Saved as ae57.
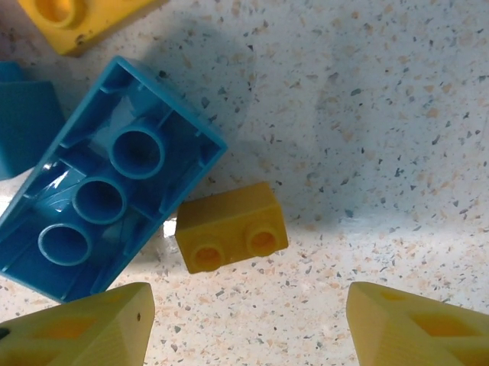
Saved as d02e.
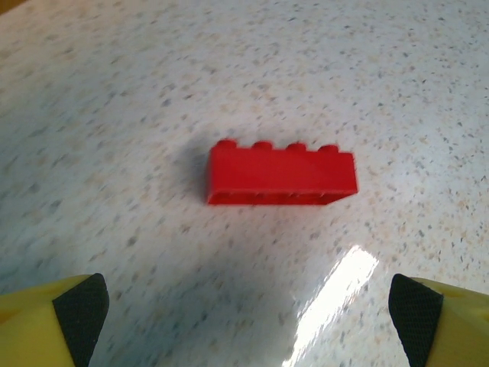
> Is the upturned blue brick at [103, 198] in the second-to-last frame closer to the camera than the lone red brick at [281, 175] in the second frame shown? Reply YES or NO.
YES
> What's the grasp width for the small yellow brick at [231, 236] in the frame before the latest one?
3.1 cm
